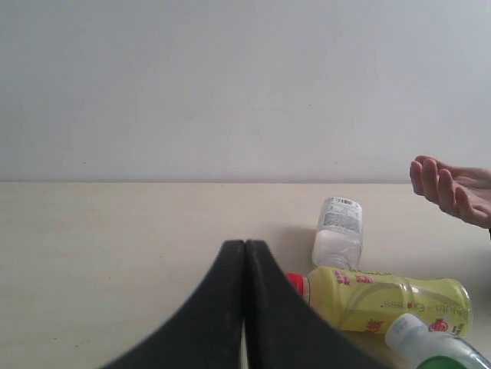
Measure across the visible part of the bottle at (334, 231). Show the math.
True size: about 5.8 cm
Opposite edges: (317, 230), (361, 234)
Size in pixels = sqrt((361 - 317)^2 + (234 - 230)^2) = 44 px
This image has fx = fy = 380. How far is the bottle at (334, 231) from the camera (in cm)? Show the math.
Depth = focal length * true size / size in pixels = 380 * 5.8 / 44 = 50.1 cm
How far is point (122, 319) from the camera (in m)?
0.388
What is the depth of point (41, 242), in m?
0.491
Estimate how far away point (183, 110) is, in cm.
67.2
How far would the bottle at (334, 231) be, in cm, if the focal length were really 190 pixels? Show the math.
Depth = focal length * true size / size in pixels = 190 * 5.8 / 44 = 25.0 cm
